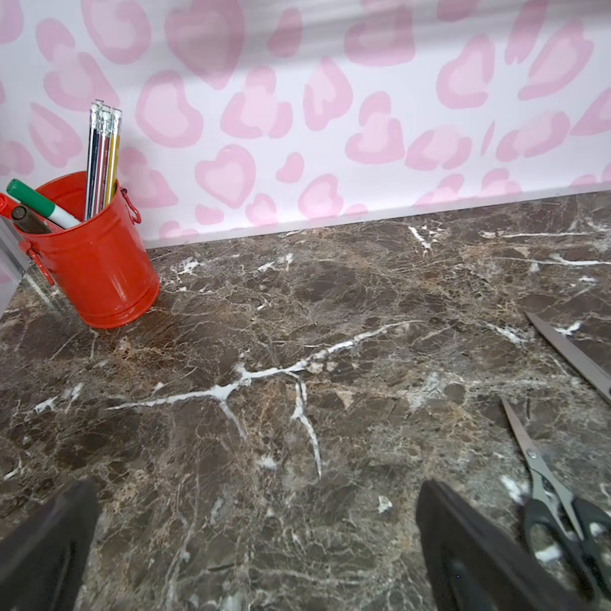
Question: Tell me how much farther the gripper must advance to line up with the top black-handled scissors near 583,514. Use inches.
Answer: 2.7 inches

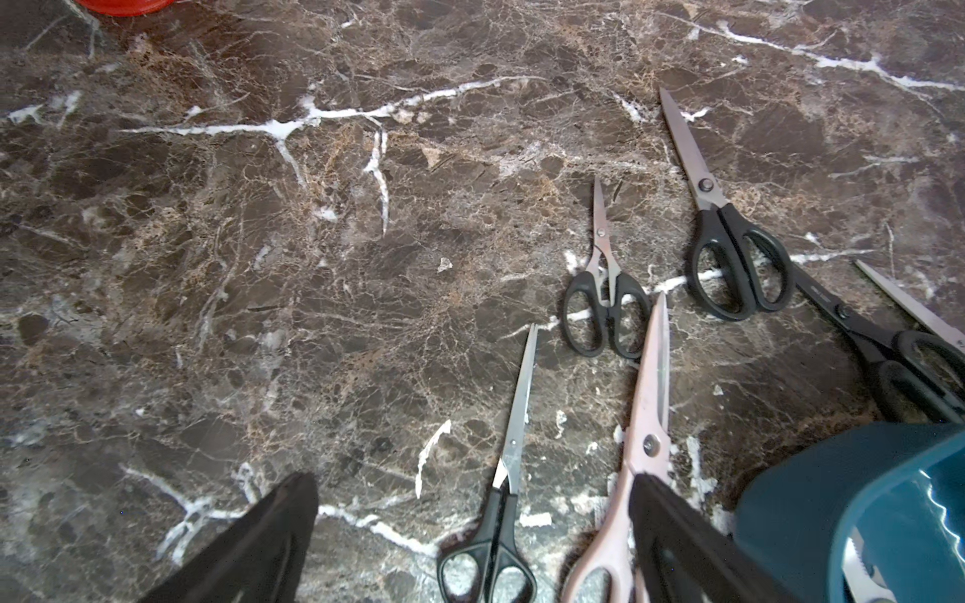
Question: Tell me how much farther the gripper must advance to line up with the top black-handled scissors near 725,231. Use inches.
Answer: 6.5 inches

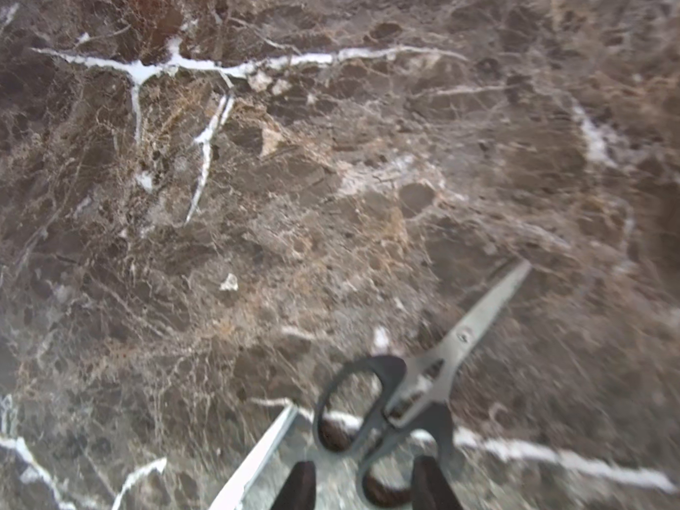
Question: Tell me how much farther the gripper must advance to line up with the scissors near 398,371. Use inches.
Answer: 2.2 inches

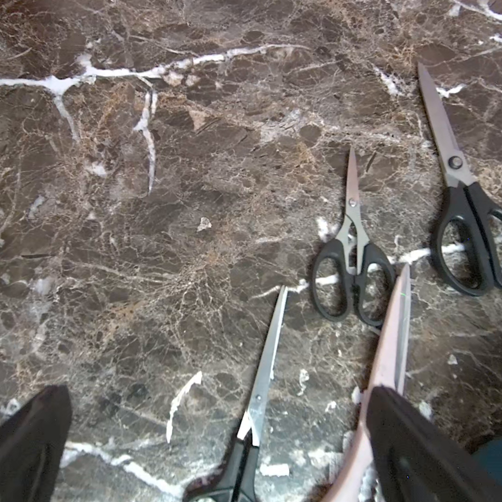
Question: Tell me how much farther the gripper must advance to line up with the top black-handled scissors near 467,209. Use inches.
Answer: 5.7 inches

